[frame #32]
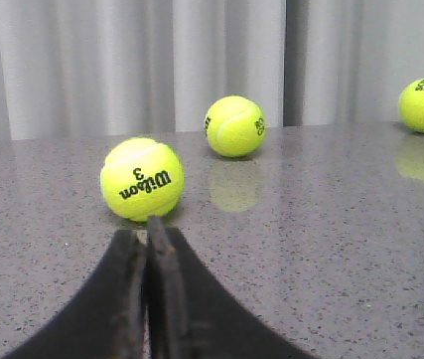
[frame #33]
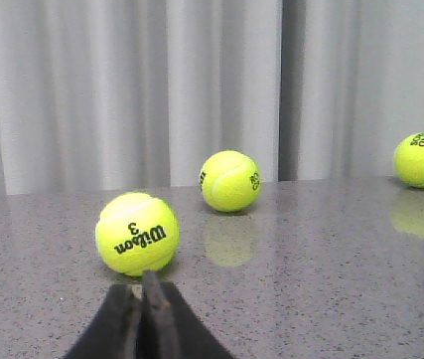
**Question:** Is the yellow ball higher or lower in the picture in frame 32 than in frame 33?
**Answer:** Higher.

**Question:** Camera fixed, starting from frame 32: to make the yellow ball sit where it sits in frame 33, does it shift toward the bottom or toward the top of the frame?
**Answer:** Toward the bottom.

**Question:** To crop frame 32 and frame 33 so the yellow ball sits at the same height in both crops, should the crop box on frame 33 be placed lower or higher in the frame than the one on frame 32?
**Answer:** Lower.

